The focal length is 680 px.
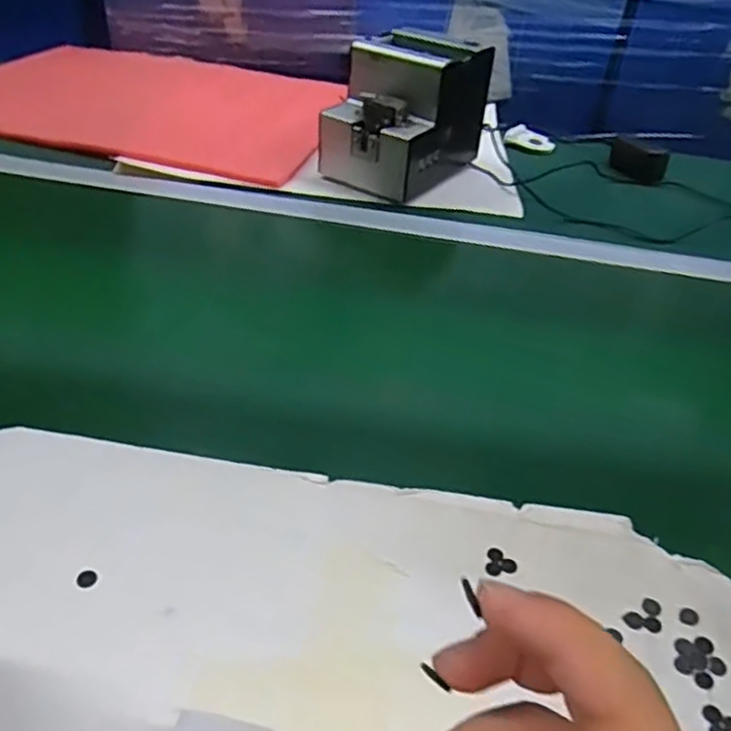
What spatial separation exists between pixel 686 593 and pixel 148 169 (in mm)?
701

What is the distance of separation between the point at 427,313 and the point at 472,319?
85 millimetres

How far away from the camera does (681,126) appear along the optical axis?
1058 millimetres

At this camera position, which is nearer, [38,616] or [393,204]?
[38,616]

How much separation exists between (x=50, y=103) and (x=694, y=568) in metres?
0.96

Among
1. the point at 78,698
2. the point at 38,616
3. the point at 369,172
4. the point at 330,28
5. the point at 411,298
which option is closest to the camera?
the point at 78,698

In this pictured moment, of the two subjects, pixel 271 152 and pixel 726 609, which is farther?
pixel 271 152

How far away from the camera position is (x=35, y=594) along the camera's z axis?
1.190 ft

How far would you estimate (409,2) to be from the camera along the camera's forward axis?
1.07 meters

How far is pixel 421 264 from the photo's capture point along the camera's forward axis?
4.083 feet

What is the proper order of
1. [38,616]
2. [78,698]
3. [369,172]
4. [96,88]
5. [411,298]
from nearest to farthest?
[78,698], [38,616], [369,172], [96,88], [411,298]

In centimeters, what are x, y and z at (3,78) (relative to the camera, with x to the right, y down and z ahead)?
(-51.0, -40.5, 95.9)

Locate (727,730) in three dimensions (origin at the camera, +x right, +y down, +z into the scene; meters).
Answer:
(0.180, 0.182, 0.339)

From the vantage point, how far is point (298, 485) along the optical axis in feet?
1.40

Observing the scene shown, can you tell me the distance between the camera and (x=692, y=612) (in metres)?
0.39

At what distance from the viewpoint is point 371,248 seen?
4.056ft

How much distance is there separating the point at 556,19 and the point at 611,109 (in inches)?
6.37

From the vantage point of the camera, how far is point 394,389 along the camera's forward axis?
131.4 cm

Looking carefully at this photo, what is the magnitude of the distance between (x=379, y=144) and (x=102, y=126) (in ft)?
1.43

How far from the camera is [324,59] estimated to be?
1103 millimetres

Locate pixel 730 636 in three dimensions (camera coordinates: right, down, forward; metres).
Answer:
(0.203, 0.150, 0.378)

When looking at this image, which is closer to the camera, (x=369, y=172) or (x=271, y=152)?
(x=369, y=172)

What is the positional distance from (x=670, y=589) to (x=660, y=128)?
0.89m
